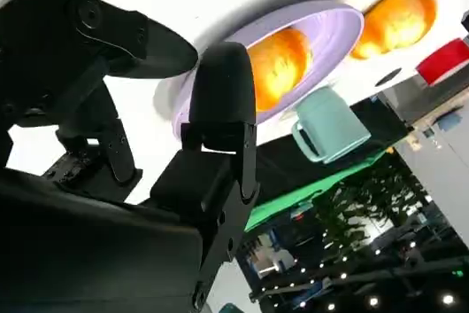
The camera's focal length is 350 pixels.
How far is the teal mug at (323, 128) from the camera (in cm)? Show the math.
Physical size ~ 9.2 cm
Edges: (300, 147), (349, 108)
Size in pixels = sqrt((349 - 300)**2 + (147 - 108)**2) = 63 px
Depth = focal length * physical size / size in pixels = 350 * 9.2 / 63 = 51.1 cm
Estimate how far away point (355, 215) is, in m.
3.794
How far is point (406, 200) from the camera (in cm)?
361.4
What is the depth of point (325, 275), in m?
3.984
